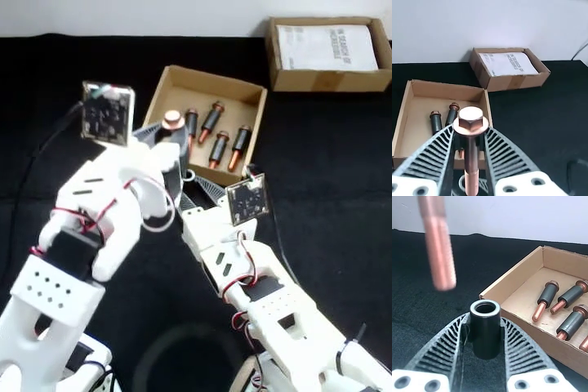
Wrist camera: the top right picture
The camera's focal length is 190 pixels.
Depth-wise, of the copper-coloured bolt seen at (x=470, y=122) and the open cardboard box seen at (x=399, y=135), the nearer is the copper-coloured bolt.
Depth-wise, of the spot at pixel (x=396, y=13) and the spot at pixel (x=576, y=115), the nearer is the spot at pixel (x=396, y=13).
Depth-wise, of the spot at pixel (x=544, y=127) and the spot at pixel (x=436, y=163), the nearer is the spot at pixel (x=436, y=163).
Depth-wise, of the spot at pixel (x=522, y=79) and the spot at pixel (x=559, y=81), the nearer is the spot at pixel (x=522, y=79).
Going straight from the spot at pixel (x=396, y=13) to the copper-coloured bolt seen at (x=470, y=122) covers 33 cm.
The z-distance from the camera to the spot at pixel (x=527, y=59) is 51 cm.
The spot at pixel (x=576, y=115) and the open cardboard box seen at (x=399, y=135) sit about 41 cm from each other.
